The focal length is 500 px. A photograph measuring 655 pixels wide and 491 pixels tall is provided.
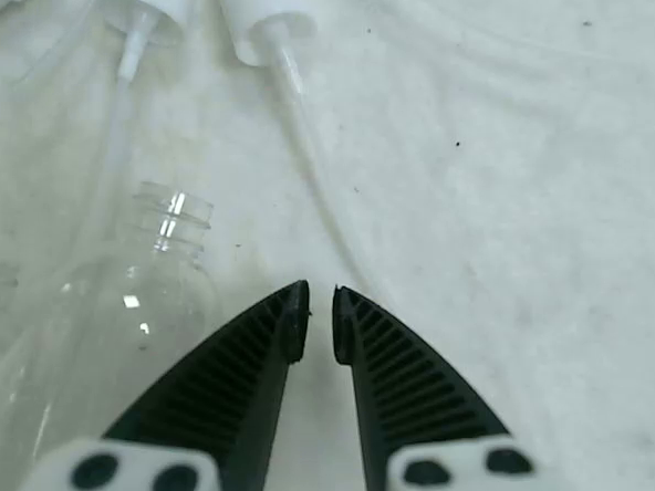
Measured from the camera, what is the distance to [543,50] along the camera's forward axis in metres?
0.163

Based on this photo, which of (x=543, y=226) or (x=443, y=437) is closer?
(x=443, y=437)

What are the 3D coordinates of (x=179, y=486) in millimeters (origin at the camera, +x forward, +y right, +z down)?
(71, -21, 33)

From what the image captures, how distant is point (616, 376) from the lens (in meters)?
0.149

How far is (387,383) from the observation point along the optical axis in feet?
0.312

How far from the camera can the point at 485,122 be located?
162 millimetres

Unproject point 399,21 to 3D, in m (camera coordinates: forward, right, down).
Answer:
(0.168, 0.024, -0.076)

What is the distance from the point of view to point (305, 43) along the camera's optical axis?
169 millimetres

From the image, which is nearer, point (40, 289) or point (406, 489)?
point (406, 489)

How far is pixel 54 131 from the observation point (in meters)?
0.171

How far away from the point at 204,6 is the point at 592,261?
0.506 feet

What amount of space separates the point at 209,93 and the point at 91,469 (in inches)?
5.13

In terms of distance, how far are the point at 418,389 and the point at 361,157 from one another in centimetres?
9.2

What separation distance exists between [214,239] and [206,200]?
13 millimetres

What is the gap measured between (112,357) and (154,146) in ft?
0.231

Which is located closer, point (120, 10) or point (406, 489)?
point (406, 489)

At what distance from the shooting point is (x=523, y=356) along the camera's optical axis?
15.2 cm

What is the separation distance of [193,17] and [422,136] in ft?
0.292

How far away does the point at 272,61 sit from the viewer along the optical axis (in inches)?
6.55

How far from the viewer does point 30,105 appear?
170 mm

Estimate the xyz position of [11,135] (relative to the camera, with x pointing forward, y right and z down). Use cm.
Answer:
(16.8, -10.4, -3.6)
